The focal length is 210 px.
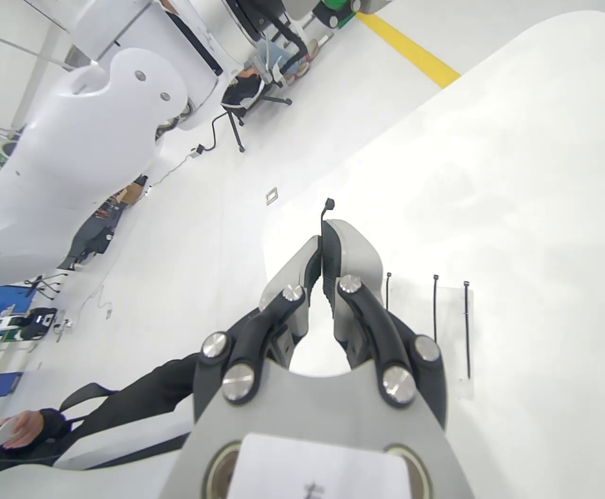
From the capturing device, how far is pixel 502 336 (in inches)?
8.24

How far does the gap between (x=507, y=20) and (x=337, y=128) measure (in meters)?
1.020

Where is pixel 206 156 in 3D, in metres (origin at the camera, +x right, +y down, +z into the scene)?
(-1.455, -0.986, 2.681)

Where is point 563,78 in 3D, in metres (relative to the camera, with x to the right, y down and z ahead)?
(0.303, -0.194, 0.261)

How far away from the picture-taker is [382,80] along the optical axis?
1.432 m

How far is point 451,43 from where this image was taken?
1.228m

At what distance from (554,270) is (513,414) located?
0.139m

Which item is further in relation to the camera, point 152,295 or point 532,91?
point 152,295

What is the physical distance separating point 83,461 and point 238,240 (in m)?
1.543

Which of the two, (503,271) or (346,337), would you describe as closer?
(346,337)

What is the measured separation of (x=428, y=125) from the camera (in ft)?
1.116

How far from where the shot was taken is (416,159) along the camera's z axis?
1.089 feet

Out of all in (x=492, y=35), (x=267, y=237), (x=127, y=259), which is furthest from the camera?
(x=127, y=259)

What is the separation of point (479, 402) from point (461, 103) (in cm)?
38.8

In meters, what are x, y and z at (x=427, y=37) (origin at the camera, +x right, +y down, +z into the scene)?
(0.679, -1.254, 1.347)

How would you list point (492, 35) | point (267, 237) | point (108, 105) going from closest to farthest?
point (108, 105) → point (267, 237) → point (492, 35)

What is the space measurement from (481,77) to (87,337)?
4.199m

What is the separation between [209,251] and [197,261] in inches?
6.76

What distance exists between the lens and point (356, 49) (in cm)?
172.5

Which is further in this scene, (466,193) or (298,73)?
(298,73)

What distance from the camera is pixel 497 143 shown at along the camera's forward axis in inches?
10.87

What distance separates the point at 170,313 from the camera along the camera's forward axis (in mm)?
1851

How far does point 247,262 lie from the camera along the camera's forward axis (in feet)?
5.129
